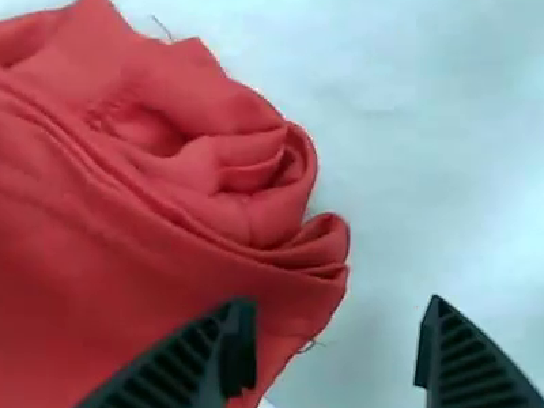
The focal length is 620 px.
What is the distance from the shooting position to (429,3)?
139 mm

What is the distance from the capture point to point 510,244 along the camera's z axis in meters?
0.174

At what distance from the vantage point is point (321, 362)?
199 millimetres

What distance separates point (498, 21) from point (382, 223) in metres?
0.059

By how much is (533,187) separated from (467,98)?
0.033m

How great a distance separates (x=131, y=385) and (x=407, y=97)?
93 millimetres

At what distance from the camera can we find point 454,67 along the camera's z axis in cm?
14.7

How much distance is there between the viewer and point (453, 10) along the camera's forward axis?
0.458 ft

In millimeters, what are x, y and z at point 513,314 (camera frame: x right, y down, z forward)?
(73, 34, 188)

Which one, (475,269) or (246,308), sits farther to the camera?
(475,269)

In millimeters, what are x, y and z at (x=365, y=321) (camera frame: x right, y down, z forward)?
(29, 36, 190)

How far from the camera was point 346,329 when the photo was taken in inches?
7.56

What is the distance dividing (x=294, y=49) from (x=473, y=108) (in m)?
0.047

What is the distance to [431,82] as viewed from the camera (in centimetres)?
14.9

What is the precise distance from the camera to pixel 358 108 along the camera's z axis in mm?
153

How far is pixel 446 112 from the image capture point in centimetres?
15.3

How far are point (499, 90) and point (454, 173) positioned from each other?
0.024 meters

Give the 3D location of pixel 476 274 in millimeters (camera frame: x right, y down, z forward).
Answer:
(60, 20, 180)

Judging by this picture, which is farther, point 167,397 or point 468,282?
point 468,282

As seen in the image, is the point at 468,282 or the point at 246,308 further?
the point at 468,282

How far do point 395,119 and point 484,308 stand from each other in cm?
7.0
